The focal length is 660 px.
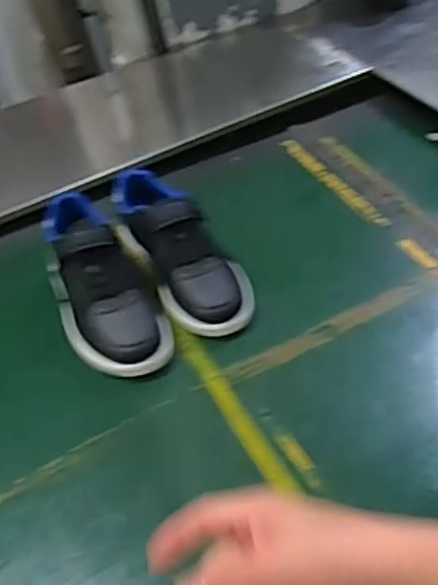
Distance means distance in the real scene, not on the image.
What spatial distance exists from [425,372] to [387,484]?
0.141 m

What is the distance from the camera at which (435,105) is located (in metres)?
0.967

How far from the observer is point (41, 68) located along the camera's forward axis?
150.0 cm

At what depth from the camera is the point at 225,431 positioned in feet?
2.075

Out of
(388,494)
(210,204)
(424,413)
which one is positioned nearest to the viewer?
(388,494)

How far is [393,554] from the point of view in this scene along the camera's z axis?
0.975 ft

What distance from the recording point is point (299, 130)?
999 millimetres

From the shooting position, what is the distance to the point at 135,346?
70.2cm

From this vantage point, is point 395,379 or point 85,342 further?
point 85,342

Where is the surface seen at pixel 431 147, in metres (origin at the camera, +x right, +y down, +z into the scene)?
(0.308, -0.207, 0.943)

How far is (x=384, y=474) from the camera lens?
0.573 meters

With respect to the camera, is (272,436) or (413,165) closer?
(272,436)

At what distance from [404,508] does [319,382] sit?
0.166 meters

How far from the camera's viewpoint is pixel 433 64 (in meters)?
1.030

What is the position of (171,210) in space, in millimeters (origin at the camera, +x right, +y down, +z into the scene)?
(-48, -87, 763)

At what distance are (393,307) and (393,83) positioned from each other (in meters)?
0.460

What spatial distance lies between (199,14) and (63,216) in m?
0.520

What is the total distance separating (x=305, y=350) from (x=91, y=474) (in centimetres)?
24.8

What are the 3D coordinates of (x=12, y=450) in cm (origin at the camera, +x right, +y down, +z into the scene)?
(-20.7, 16.4, 70.1)

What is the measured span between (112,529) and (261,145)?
0.607 metres

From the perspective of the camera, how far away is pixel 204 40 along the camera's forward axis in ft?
3.842

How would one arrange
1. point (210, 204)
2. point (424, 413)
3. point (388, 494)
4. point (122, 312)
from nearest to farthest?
point (388, 494), point (424, 413), point (122, 312), point (210, 204)
